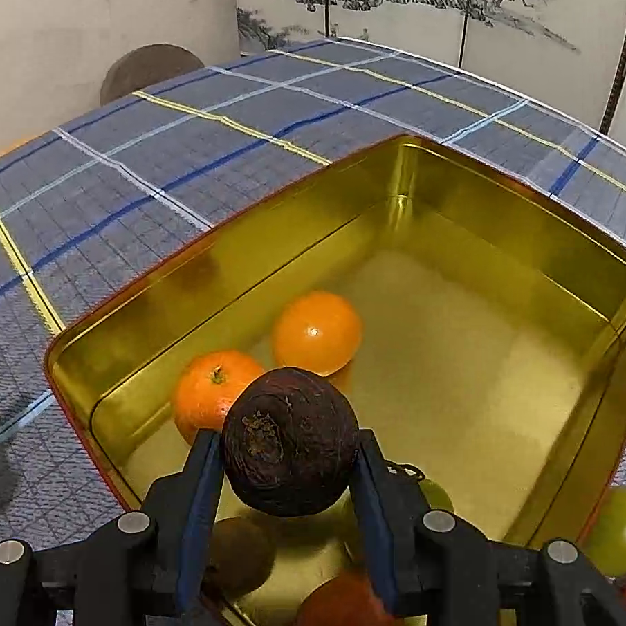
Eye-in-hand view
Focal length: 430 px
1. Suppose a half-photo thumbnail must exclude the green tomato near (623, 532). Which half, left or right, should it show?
left
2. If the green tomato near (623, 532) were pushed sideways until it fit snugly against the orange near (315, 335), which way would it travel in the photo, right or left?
left
